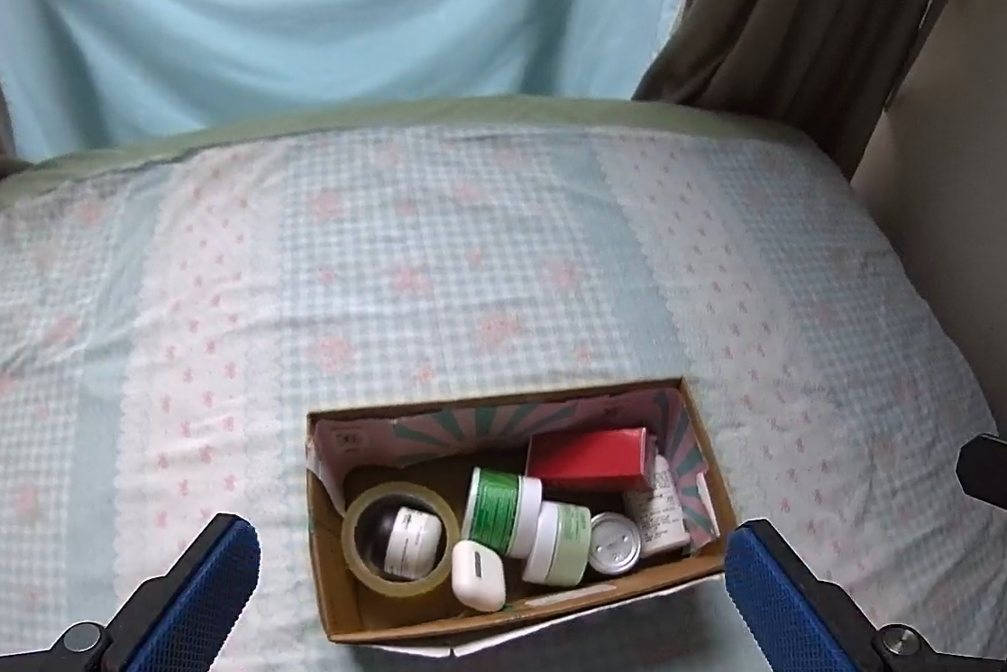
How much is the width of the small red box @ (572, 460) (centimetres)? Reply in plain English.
The real-world width of the small red box @ (572, 460) is close to 5.0 cm.
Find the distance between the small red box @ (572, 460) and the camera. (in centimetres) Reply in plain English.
Seen from the camera, the small red box @ (572, 460) lies at a depth of 45.0 cm.
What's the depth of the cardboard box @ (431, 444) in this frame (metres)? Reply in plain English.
From the viewpoint of this photo, the cardboard box @ (431, 444) is 0.461 m away.
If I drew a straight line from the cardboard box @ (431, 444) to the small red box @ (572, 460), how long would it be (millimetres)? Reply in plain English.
Measured point to point, the cardboard box @ (431, 444) and the small red box @ (572, 460) are 118 mm apart.
